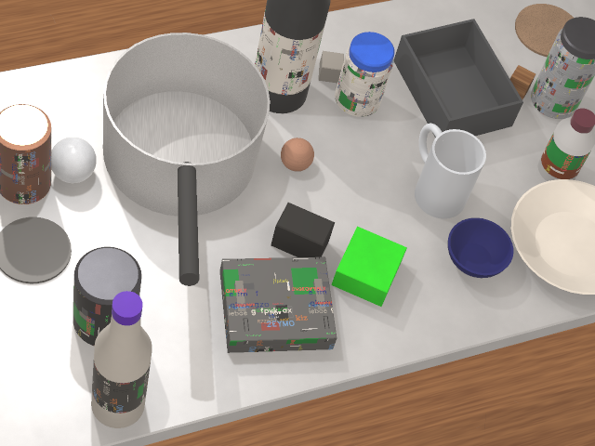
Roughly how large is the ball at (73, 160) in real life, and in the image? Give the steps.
Real size ~ 5.5 cm
Endpoints: (73, 137), (73, 182)
Size in the image = 182 - 137 = 45 px
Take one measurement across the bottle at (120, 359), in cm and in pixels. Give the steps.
Real size ~ 5.8 cm
Endpoints: (94, 356), (149, 363)
Size in the image = sqrt((149 - 94)**2 + (363 - 356)**2) = 55 px
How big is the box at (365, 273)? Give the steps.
Real size ~ 7.8 cm
Endpoints: (356, 295), (381, 237)
Size in the image = sqrt((381 - 356)**2 + (295 - 237)**2) = 63 px
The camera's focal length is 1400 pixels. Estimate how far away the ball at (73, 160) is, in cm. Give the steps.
Distance from the camera = focal length * real size / size in the image = 1400 * 5.5 / 45 = 171.1 cm
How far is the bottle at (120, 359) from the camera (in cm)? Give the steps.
Distance from the camera = focal length * real size / size in the image = 1400 * 5.8 / 55 = 147.6 cm
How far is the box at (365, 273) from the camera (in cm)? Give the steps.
Distance from the camera = focal length * real size / size in the image = 1400 * 7.8 / 63 = 173.3 cm
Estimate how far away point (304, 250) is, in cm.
169.4
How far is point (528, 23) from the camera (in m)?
1.975
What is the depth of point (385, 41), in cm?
177.8
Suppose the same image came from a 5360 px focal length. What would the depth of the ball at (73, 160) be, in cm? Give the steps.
Distance from the camera = focal length * real size / size in the image = 5360 * 5.5 / 45 = 655.1 cm
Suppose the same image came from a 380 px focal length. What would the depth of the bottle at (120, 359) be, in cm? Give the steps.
Distance from the camera = focal length * real size / size in the image = 380 * 5.8 / 55 = 40.1 cm
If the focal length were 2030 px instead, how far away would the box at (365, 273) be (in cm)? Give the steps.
Distance from the camera = focal length * real size / size in the image = 2030 * 7.8 / 63 = 251.3 cm
